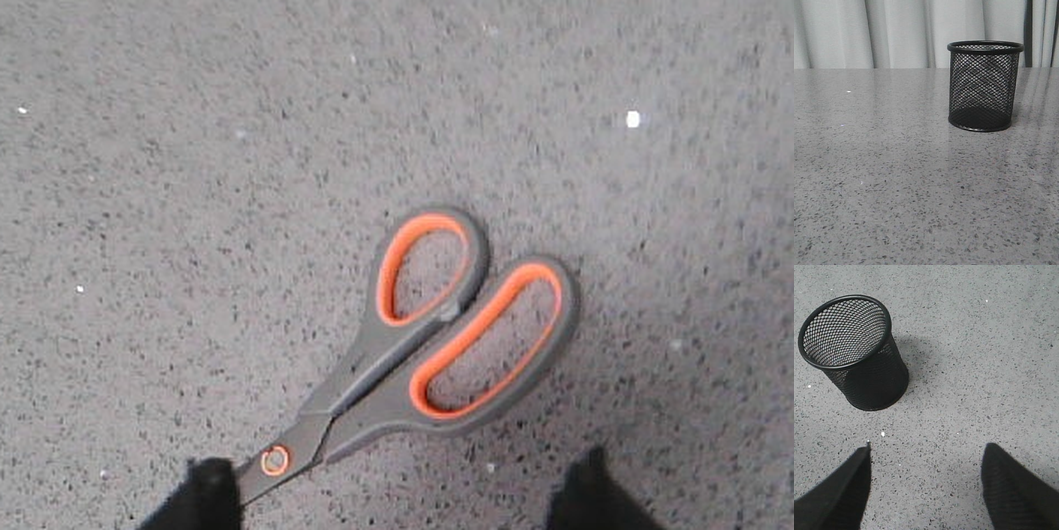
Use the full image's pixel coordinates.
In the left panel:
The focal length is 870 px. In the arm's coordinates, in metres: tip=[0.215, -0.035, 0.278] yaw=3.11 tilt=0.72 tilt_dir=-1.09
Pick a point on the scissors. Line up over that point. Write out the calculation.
Scissors: pixel (392, 401)
Where the gripper would land: (600, 518)
Error right in the picture ≈ -0.067 m
Error up in the picture ≈ 0.037 m
Picture right, in the arm's axes = (cos(yaw), sin(yaw)) = (cos(3.11), sin(3.11)) = (-1.000, 0.032)
Picture up, in the arm's axes = (-sin(yaw), cos(yaw)) = (-0.032, -1.000)
Move = error right × picture right + error up × picture up = -0.067 × (-1.000, 0.032) + 0.037 × (-0.032, -1.000) = (0.066, -0.039) m
Goal = tip + move = (0.215, -0.035) + (0.066, -0.039) = (0.281, -0.074) m
Length of the move = √(0.066² + (-0.039)²) = 0.077 m
Lined up before the move (within 0.02 m)? 0.077 ≥ 0.02, so no
